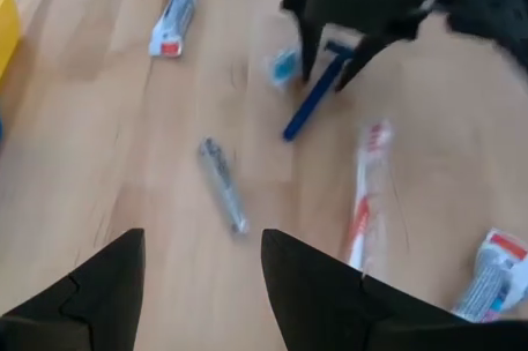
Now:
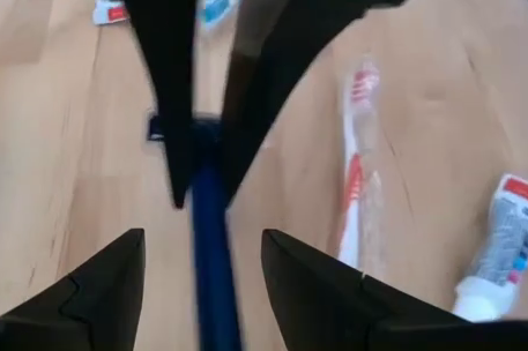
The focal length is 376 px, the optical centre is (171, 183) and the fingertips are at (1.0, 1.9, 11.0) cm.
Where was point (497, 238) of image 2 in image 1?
[480, 282]
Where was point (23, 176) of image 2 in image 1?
[75, 178]
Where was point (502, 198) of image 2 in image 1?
[488, 248]
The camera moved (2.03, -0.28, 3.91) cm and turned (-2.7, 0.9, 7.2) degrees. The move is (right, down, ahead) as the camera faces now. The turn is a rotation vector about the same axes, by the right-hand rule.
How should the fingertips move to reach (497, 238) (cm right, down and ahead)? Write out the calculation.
Match in image 1: (480, 282)
Lens distortion: small
Without the rotation = (480, 282) rotated by (2.7, -0.9, -7.2) degrees = (476, 224)
Shift in x = 476 - 497 = -21 px
Pixels from centre = 476 - 171 = 305 px
Depth = (focal length · move right - pixels from centre · move ahead) / shift = (376 · 2.03 - 305 · 3.91) / (-21) = (763.28 - 1192.55) / (-21) = -429.27 / (-21) = 20.4 cm
Right of the camera ≈ 18.0 cm
Down from the camera ≈ 3.0 cm
From the fingertips = (right, down, depth) - fingertips = (18.0, 3.0, 20.4) - (1.0, 1.9, 11.0) = (17.0, 1.1, 9.4) cm
Between the fingers? no
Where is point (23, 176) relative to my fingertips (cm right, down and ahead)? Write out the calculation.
Match in image 1: (75, 178)
Lens distortion: small
Without the rotation = (75, 178) rotated by (2.7, -0.9, -7.2) degrees = (68, 173)
Shift in x = 68 - 23 = 45 px
Pixels from centre = 68 - 171 = -103 px
Depth = (focal length · move right - pixels from centre · move ahead) / shift = (376 · 2.03 - (-103) · 3.91) / 45 = (763.28 - (-402.73)) / 45 = 1166.01 / 45 = 25.9 cm
Right of the camera = (x - centre x) · depth / focal length = (23 - 171) · 25.9 / 376 = -10.2 cm
Down from the camera = (y - centre y) · depth / focal length = (176 - 183) · 25.9 / 376 = -0.5 cm
From the fingertips = (right, down, depth) - fingertips = (-10.2, -0.5, 25.9) - (1.0, 1.9, 11.0) = (-11.2, -2.4, 14.9) cm
Between the fingers? no
